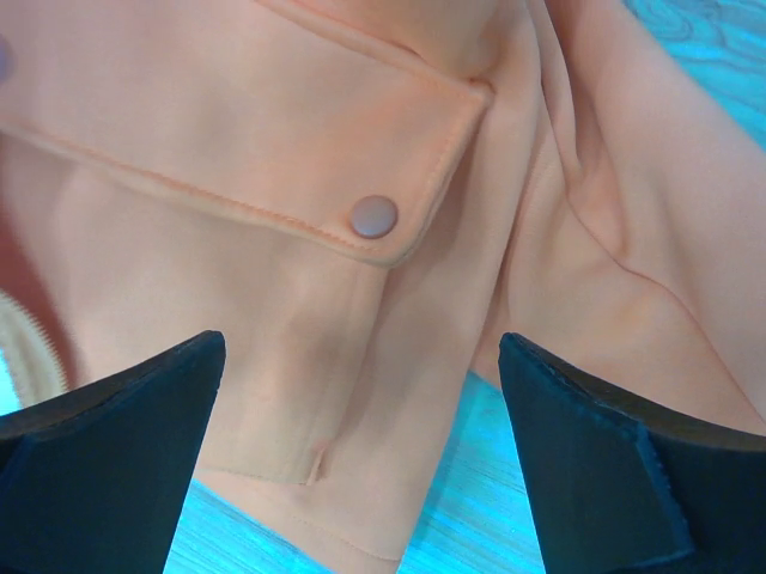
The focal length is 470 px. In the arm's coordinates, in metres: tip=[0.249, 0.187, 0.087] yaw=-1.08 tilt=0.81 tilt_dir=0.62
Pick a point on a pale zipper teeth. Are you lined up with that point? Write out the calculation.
Pale zipper teeth: at (49, 382)
Where the gripper would land if lowered straight down: (379, 323)
Gap right in the picture ≈ -0.153 m
Gap up in the picture ≈ -0.030 m
Picture right, in the arm's axes = (cos(yaw), sin(yaw)) = (cos(-1.08), sin(-1.08)) = (0.471, -0.882)
Picture up, in the arm's axes = (-sin(yaw), cos(yaw)) = (0.882, 0.471)
Move = gap right × picture right + gap up × picture up = -0.153 × (0.471, -0.882) + (-0.030) × (0.882, 0.471) = (-0.099, 0.121) m
Goal = tip + move = (0.249, 0.187) + (-0.099, 0.121) = (0.150, 0.308) m
Length of the move = √((-0.099)² + 0.121²) = 0.156 m
Lined up (within 0.02 m)? 0.156 ≥ 0.02, so no
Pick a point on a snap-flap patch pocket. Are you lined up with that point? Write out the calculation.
Snap-flap patch pocket: at (299, 126)
Where the gripper would land if lowered straight down: (379, 323)
Gap right in the picture ≈ -0.026 m
Gap up in the picture ≈ 0.076 m
Picture right, in the arm's axes = (cos(yaw), sin(yaw)) = (cos(-1.08), sin(-1.08)) = (0.471, -0.882)
Picture up, in the arm's axes = (-sin(yaw), cos(yaw)) = (0.882, 0.471)
Move = gap right × picture right + gap up × picture up = -0.026 × (0.471, -0.882) + 0.076 × (0.882, 0.471) = (0.055, 0.059) m
Goal = tip + move = (0.249, 0.187) + (0.055, 0.059) = (0.304, 0.246) m
Length of the move = √(0.055² + 0.059²) = 0.081 m
Lined up (within 0.02 m)? 0.081 ≥ 0.02, so no
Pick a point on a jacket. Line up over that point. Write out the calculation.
Jacket: at (184, 196)
Where the gripper would land if lowered straight down: (379, 323)
Gap right in the picture ≈ -0.072 m
Gap up in the picture ≈ 0.051 m
Picture right, in the arm's axes = (cos(yaw), sin(yaw)) = (cos(-1.08), sin(-1.08)) = (0.471, -0.882)
Picture up, in the arm's axes = (-sin(yaw), cos(yaw)) = (0.882, 0.471)
Move = gap right × picture right + gap up × picture up = -0.072 × (0.471, -0.882) + 0.051 × (0.882, 0.471) = (0.011, 0.088) m
Goal = tip + move = (0.249, 0.187) + (0.011, 0.088) = (0.260, 0.275) m
Length of the move = √(0.011² + 0.088²) = 0.089 m
Already lined up (within 0.02 m)? 0.089 ≥ 0.02, so no
